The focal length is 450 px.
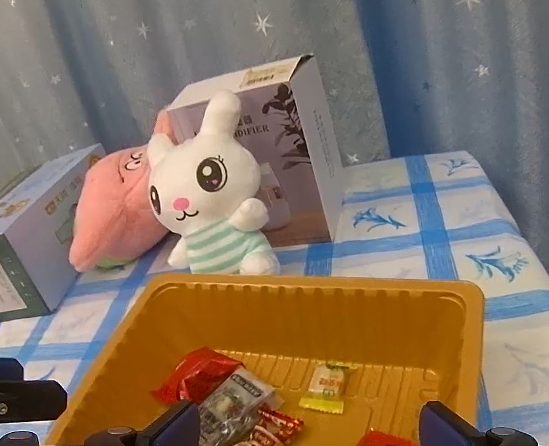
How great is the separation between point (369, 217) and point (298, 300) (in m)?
0.211

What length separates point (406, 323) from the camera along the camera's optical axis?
0.974ft

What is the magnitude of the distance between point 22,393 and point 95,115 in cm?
76.3

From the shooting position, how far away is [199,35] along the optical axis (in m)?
0.682

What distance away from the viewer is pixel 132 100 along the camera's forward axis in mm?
747

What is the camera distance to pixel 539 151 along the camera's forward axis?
0.532 meters

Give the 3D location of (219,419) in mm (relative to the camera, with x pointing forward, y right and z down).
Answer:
(295, -41, 136)

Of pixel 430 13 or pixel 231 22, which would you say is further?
pixel 231 22

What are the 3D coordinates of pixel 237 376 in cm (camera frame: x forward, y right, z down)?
(32.4, -2.9, 11.4)

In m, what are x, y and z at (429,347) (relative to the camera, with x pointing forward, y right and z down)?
(0.296, 0.109, 0.085)

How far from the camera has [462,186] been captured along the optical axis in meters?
0.514

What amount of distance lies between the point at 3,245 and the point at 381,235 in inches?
17.37

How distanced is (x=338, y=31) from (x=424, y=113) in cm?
17.1

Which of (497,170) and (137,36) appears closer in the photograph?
(497,170)

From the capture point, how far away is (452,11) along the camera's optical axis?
51.3 cm

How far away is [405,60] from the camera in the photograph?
0.588 metres

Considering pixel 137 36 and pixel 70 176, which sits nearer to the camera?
pixel 70 176

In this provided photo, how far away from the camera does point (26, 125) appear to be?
0.873 metres

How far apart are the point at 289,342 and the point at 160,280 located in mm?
126

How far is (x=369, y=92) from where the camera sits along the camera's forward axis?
59.9 cm

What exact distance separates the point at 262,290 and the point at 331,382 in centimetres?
8.6

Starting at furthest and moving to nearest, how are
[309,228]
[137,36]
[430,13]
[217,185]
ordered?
[137,36]
[430,13]
[309,228]
[217,185]

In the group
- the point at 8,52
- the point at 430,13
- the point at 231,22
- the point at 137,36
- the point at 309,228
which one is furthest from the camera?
the point at 8,52
